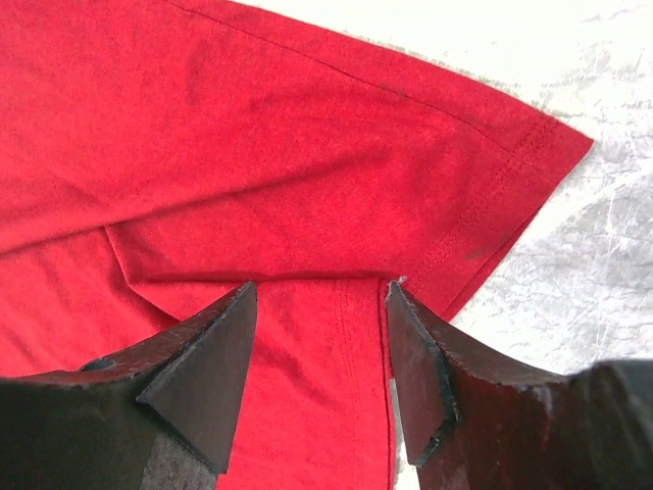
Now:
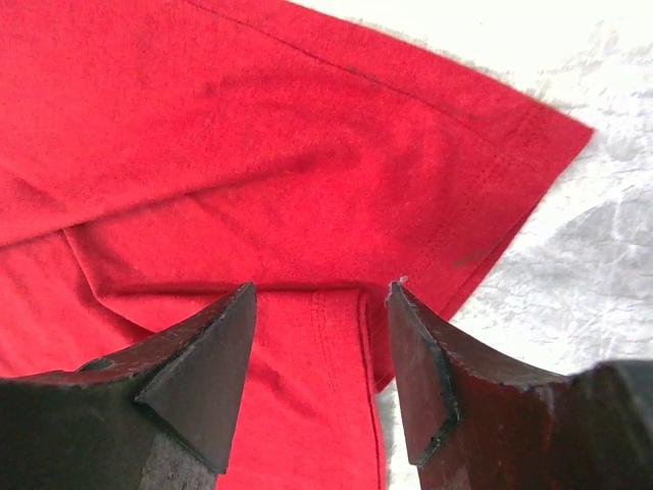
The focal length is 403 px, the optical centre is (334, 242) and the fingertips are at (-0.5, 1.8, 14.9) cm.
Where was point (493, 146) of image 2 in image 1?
[506, 152]
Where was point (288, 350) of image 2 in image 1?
[310, 335]
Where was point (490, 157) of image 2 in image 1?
[503, 162]
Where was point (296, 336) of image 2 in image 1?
[319, 321]
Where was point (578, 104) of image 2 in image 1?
[575, 114]
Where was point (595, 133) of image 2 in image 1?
[594, 141]
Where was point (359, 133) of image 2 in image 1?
[387, 140]
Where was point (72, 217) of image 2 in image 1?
[116, 216]
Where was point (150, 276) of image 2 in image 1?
[180, 265]
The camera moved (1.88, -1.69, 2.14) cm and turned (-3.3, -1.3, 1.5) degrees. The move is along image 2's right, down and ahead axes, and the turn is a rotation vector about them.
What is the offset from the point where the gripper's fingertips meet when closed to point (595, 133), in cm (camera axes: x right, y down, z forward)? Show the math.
Match in image 1: (594, 141)
Lens distortion: small
Without the rotation = (594, 141) rotated by (3.3, 1.3, -1.5) degrees = (609, 107)
Parallax in y = 107 - 133 = -26 px
Pixels from centre = 107 - 242 = -135 px
Depth = (focal length × move down - pixels from centre × move ahead) / parallax = (403 × (-1.69) - (-135) × 2.14) / (-26) = (-681.07 - (-288.9)) / (-26) = -392.17 / (-26) = 15.1 cm
Right of the camera ≈ 9.9 cm
Down from the camera ≈ -4.2 cm
From the fingertips = (right, down, depth) - fingertips = (9.9, -4.2, 15.1) - (-0.5, 1.8, 14.9) = (10.4, -6.0, 0.2) cm
Between the fingers? no
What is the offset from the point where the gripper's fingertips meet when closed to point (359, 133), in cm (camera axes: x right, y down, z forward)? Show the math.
Match in image 1: (387, 140)
Lens distortion: small
Without the rotation = (387, 140) rotated by (3.3, 1.3, -1.5) degrees = (394, 113)
Parallax in x = 394 - 359 = 35 px
Pixels from centre = 394 - 334 = 60 px
Depth = (focal length × move right - pixels from centre × move ahead) / parallax = (403 × 1.88 - 60 × 2.14) / 35 = (757.64 - 128.4) / 35 = 629.24 / 35 = 18.0 cm
Right of the camera = (x - centre x) × depth / focal length = (359 - 334) × 18.0 / 403 = 1.1 cm
Down from the camera = (y - centre y) × depth / focal length = (133 - 242) × 18.0 / 403 = -4.9 cm
From the fingertips = (right, down, depth) - fingertips = (1.1, -4.9, 18.0) - (-0.5, 1.8, 14.9) = (1.6, -6.7, 3.1) cm
Between the fingers? no
